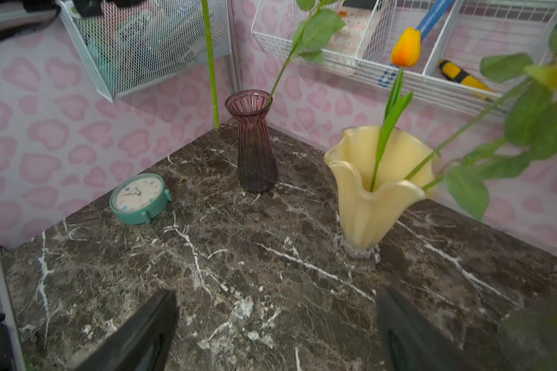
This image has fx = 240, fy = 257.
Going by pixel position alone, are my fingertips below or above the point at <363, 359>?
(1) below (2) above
2
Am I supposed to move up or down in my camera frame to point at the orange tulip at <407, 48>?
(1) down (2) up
2
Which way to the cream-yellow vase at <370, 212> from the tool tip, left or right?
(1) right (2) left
1
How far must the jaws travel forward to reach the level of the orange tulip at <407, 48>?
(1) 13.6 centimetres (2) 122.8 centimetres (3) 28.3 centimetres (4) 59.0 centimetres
3
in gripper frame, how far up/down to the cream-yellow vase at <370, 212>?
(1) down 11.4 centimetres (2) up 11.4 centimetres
1
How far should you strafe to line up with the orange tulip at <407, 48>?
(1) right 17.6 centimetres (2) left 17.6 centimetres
1
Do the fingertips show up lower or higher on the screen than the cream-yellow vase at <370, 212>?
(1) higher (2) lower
2
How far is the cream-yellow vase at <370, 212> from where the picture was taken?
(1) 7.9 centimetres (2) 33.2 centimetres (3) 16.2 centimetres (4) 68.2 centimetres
2
